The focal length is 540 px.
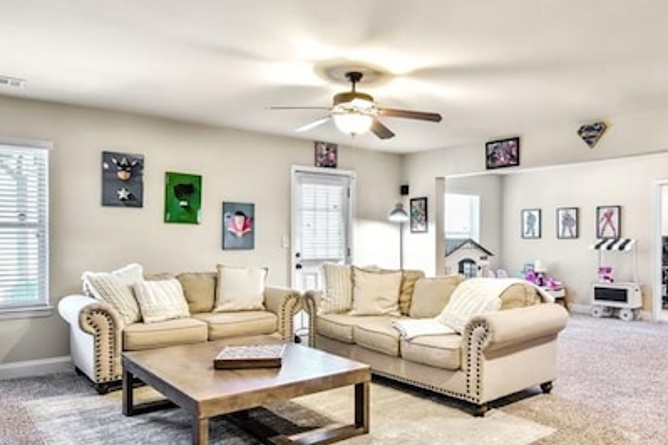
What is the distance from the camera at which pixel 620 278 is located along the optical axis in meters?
7.89

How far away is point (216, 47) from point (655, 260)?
6836 mm

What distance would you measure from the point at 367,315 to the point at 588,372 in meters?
2.06

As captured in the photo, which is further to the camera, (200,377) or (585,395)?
(585,395)

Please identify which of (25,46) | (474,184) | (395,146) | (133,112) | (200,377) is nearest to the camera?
(200,377)

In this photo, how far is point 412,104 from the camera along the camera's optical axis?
16.3ft

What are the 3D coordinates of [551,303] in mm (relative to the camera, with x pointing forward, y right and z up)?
(4019, 1692, -631)

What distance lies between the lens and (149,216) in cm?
578

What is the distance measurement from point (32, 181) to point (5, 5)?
2.40 m

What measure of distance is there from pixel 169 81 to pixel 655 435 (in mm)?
4234

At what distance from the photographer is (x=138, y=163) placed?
568 cm

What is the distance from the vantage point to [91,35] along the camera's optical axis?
354 centimetres

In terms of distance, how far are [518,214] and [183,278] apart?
6374 millimetres

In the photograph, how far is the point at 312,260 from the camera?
22.6 feet

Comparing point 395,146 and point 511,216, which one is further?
point 511,216

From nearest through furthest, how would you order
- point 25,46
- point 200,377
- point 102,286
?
1. point 200,377
2. point 25,46
3. point 102,286

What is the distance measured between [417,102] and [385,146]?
7.40ft

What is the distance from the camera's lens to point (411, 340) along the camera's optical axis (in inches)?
157

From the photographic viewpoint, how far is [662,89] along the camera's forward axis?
4.10 m

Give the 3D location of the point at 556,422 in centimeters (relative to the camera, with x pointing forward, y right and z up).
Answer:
(332, 144, -130)

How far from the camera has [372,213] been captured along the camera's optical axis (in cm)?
749

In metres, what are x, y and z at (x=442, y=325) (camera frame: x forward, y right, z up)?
(4.12, 0.85, -0.80)

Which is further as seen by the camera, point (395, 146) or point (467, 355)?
point (395, 146)
